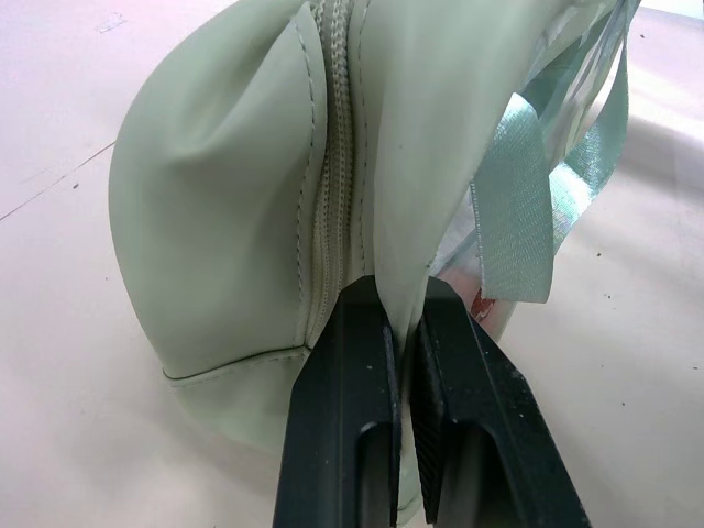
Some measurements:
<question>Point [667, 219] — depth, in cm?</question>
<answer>About 28.2cm.</answer>
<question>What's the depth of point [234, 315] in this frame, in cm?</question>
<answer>About 10.1cm.</answer>
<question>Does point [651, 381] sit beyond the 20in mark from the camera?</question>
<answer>No.</answer>
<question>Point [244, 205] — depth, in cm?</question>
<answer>About 8.8cm.</answer>
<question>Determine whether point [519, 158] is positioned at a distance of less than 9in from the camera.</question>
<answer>Yes.</answer>
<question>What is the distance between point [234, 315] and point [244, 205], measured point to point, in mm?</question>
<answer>About 28mm.</answer>
